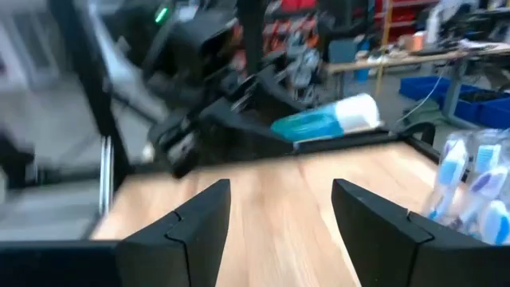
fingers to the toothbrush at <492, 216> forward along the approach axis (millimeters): 57
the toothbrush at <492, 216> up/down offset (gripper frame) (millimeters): down by 56
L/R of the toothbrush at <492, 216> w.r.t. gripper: right
